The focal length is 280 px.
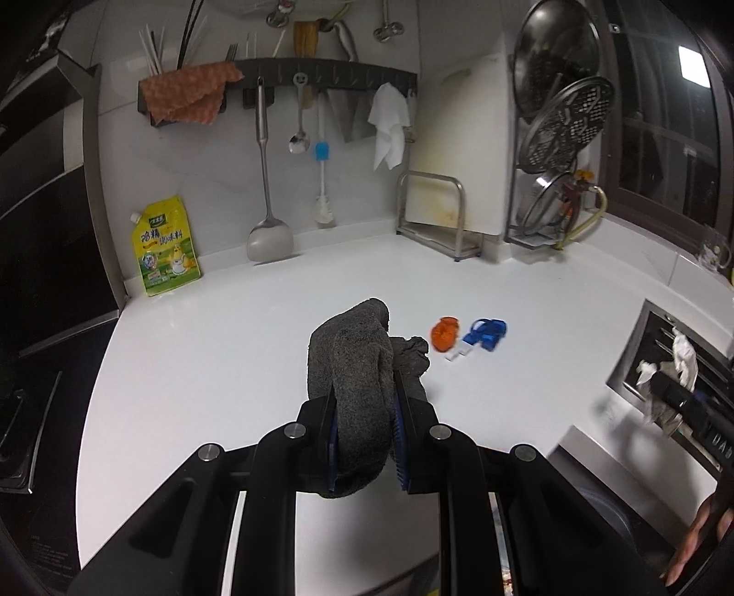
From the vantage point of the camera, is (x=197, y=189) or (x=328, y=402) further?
(x=197, y=189)

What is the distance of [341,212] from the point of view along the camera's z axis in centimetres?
63.6

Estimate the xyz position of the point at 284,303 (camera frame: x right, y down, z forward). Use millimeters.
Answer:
(-127, -6, 420)

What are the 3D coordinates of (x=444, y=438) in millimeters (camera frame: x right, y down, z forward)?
(22, 37, 71)

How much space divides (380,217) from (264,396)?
553mm

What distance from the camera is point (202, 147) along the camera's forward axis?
0.41 m

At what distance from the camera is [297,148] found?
479mm

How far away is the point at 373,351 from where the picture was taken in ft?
0.34

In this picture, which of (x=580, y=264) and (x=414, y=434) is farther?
(x=580, y=264)

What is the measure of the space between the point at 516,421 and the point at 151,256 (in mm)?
636

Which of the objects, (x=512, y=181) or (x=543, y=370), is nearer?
(x=543, y=370)

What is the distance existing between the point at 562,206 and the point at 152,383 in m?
0.79

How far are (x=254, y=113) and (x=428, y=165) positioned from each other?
1.293 feet

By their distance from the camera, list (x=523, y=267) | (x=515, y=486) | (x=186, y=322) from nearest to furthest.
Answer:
(x=515, y=486), (x=186, y=322), (x=523, y=267)

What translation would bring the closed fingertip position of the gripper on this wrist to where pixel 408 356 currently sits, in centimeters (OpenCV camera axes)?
(2.5, -0.5, 3.7)

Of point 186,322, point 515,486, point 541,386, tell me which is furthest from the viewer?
point 186,322

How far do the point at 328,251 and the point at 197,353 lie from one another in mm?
376

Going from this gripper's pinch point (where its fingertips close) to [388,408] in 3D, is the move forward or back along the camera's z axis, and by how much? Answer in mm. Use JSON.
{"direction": "back", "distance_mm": 36}

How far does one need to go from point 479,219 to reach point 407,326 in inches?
11.00

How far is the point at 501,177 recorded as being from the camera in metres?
0.43

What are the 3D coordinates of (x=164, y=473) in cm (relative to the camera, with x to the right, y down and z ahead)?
(-17.9, 14.7, 16.6)

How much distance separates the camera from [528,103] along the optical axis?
374 mm

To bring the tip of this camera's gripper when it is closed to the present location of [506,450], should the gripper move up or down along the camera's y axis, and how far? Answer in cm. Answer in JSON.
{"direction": "down", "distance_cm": 9.0}

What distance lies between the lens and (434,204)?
57.7cm

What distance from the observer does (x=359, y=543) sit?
0.14m

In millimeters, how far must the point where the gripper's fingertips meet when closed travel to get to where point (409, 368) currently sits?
39

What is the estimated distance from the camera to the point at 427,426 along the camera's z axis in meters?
0.08
